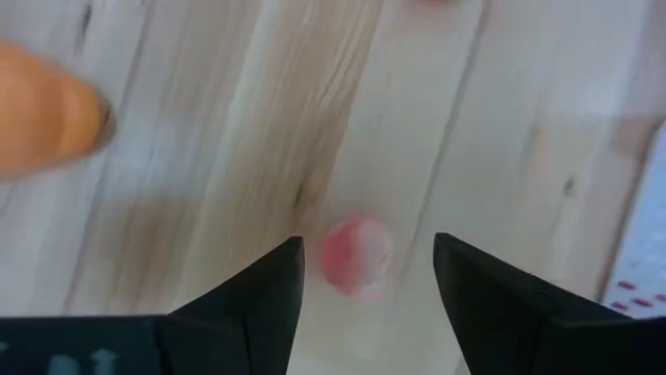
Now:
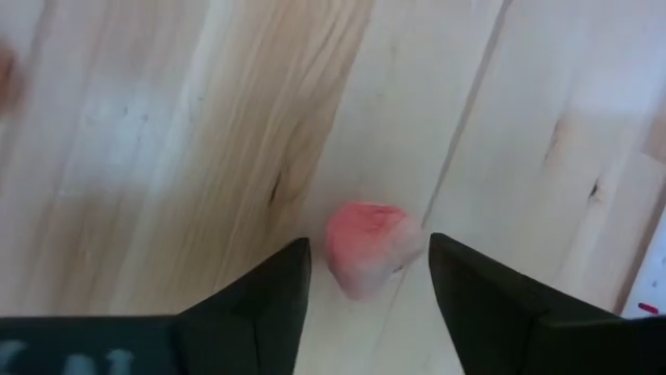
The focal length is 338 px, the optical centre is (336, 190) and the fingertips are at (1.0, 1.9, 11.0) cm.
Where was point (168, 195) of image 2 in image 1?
[218, 199]
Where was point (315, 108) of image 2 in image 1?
[328, 128]
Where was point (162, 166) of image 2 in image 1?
[214, 178]
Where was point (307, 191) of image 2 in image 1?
[324, 193]
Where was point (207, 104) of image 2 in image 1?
[245, 128]
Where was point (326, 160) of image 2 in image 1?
[339, 169]
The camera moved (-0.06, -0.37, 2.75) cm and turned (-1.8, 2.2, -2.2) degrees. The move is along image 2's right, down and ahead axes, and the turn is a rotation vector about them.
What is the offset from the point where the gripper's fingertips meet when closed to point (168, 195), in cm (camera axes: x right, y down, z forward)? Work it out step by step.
In image 1: (218, 199)
Lens distortion: small
Corrected for the turn = (218, 199) rotated by (1.8, -2.2, 2.2) degrees = (203, 184)
Shift in x = 203 - 168 = 35 px
Pixels from centre = 203 - 336 = -133 px
Depth = (focal length * move right - pixels from centre * move ahead) / shift = (338 * (-0.06) - (-133) * 2.75) / 35 = (-20.28 - (-365.75)) / 35 = 345.47 / 35 = 9.9 cm
Right of the camera = (x - centre x) * depth / focal length = (168 - 336) * 9.9 / 338 = -4.9 cm
Down from the camera = (y - centre y) * depth / focal length = (195 - 190) * 9.9 / 338 = 0.1 cm
Offset = (right, down, depth) - fingertips = (-4.9, 0.1, 9.9) - (1.0, 1.9, 11.0) = (-5.9, -1.8, -1.1) cm
Is that point where the fingertips would close? no
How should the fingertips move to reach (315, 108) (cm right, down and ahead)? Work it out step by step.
In image 1: (328, 128)
Lens distortion: small
Corrected for the turn = (328, 128) rotated by (1.8, -2.2, 2.2) degrees = (318, 116)
Shift in y = 116 - 108 = 8 px, too small to triangulate
Depth ~ 10.4 cm
Right of the camera = (x - centre x) * depth / focal length = (315 - 336) * 10.4 / 338 = -0.6 cm
Down from the camera = (y - centre y) * depth / focal length = (108 - 190) * 10.4 / 338 = -2.5 cm
Offset = (right, down, depth) - fingertips = (-0.6, -2.5, 10.4) - (1.0, 1.9, 11.0) = (-1.6, -4.4, -0.6) cm
Is that point where the fingertips would close? no
